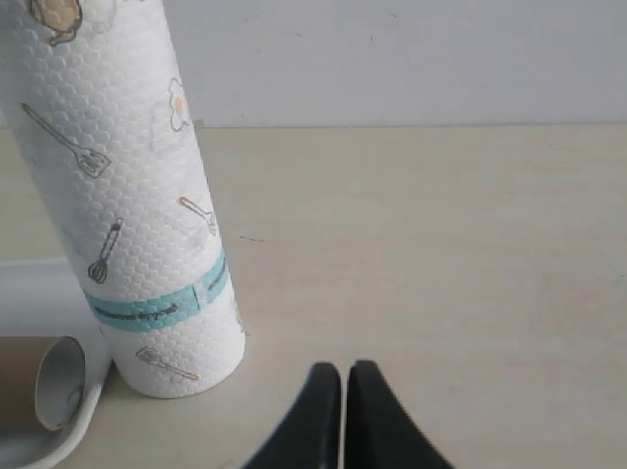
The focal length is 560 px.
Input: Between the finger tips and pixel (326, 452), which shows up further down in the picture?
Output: pixel (326, 452)
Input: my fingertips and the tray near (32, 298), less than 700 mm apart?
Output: yes
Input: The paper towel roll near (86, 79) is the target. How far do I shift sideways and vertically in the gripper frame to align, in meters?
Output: 0.104 m left, then 0.056 m up
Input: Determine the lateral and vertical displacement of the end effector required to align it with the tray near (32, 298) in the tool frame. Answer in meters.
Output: 0.231 m left, then 0.109 m down
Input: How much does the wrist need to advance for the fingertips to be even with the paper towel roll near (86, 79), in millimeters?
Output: 141 mm
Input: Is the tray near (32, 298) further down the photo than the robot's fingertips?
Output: no
